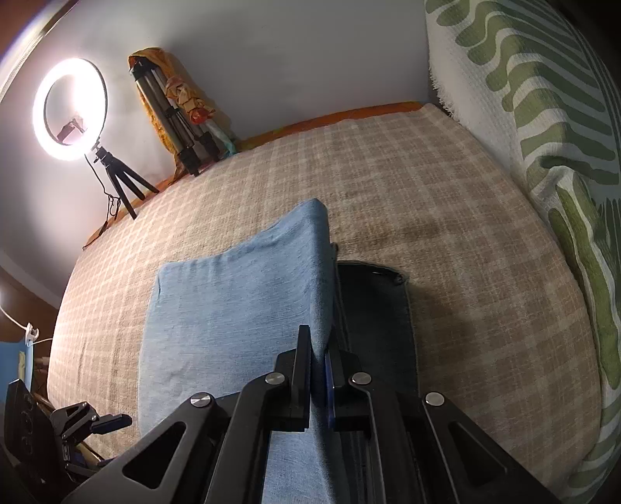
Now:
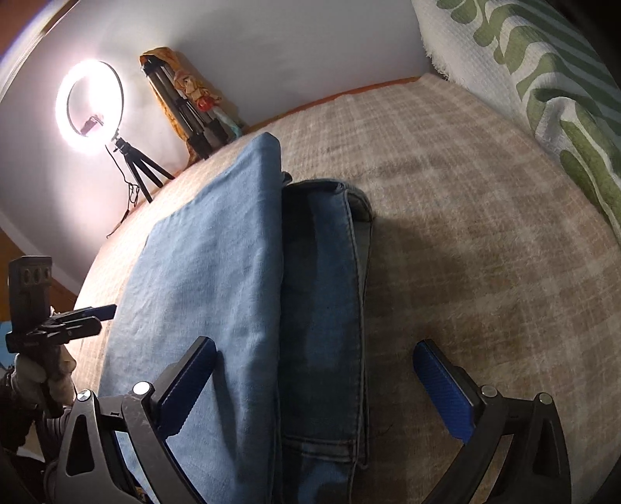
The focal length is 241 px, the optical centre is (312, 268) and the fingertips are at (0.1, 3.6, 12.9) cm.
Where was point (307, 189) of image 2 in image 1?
[361, 269]
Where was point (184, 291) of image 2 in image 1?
[245, 364]
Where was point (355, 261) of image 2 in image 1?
[414, 346]
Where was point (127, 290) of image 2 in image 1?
[149, 343]
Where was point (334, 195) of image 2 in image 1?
[394, 286]
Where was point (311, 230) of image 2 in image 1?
[367, 308]
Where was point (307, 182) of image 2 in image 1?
[362, 263]
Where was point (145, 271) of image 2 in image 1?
[170, 325]
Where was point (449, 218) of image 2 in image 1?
[463, 287]
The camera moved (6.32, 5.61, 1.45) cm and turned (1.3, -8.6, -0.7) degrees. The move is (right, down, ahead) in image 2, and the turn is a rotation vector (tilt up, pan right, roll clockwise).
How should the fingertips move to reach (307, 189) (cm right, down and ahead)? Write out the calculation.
In image 1: (361, 269)
Lens distortion: small
With the camera's turn undone = (361, 269) rotated by (-1.3, 8.6, 0.7) degrees = (400, 275)
Shift in x = 400 - 307 = 93 px
Pixels from centre = 400 - 312 = 88 px
Depth = (focal length * move right - pixels from centre * move ahead) / shift = (241 * 6.32 - 88 * 1.45) / 93 = (1523.12 - 127.6) / 93 = 1395.52 / 93 = 15.0 cm
Right of the camera ~ -0.4 cm
Down from the camera ~ -5.1 cm
Offset = (right, down, depth) - fingertips = (-0.4, -5.1, 15.0) - (0.1, 3.6, 12.9) = (-0.5, -8.7, 2.1) cm
Is that point where the fingertips would close? no
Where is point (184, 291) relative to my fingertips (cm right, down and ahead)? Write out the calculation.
In image 1: (245, 364)
Lens distortion: too large to triangulate
Depth by eye ~ 13.6 cm
Right of the camera ~ -8.1 cm
Down from the camera ~ 1.5 cm
Offset = (right, down, depth) - fingertips = (-8.1, 1.5, 13.6) - (0.1, 3.6, 12.9) = (-8.2, -2.1, 0.7) cm
Is that point where the fingertips would close? no
